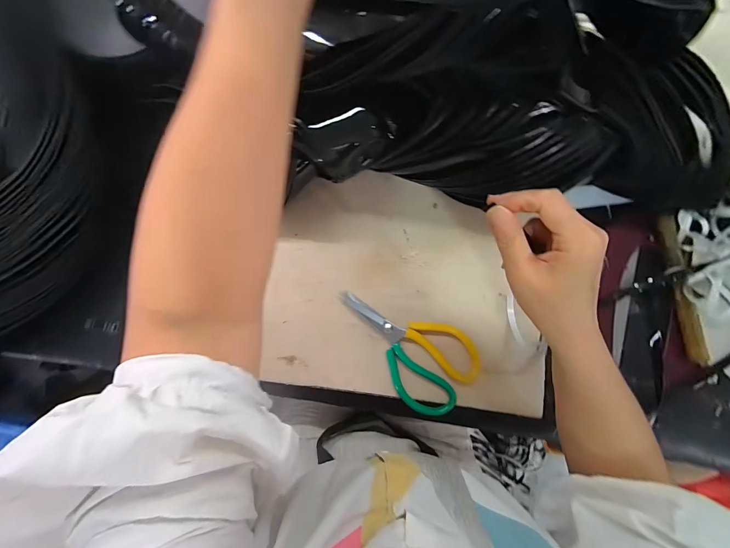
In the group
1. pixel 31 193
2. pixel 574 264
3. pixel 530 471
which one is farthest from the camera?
pixel 530 471

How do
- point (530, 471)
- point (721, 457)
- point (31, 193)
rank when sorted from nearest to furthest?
point (31, 193) → point (721, 457) → point (530, 471)

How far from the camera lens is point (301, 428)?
48.8cm

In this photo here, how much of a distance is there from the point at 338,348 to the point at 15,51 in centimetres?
45.8

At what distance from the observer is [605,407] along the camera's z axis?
0.878 feet

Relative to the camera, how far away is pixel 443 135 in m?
0.365

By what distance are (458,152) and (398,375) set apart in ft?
0.911

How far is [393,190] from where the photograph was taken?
1.468 feet

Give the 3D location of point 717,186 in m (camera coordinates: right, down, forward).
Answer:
(0.455, -0.113, 0.418)

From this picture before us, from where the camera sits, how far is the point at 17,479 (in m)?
0.123

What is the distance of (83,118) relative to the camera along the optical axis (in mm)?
353

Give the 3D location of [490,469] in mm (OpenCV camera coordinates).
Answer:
(401, 625, 1032)

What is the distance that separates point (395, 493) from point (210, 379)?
19.5 centimetres

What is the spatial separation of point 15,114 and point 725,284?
935 mm

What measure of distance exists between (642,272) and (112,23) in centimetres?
74.2

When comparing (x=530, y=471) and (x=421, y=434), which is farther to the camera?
(x=530, y=471)

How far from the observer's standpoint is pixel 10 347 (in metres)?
0.401

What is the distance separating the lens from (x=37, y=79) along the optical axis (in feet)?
1.078

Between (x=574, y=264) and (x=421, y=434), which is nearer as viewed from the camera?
(x=574, y=264)

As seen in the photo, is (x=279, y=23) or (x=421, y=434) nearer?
(x=279, y=23)

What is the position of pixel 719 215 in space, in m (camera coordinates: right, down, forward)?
(0.519, -0.086, 0.475)

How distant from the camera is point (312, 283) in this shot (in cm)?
41.8

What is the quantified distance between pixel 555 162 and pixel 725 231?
0.302 meters
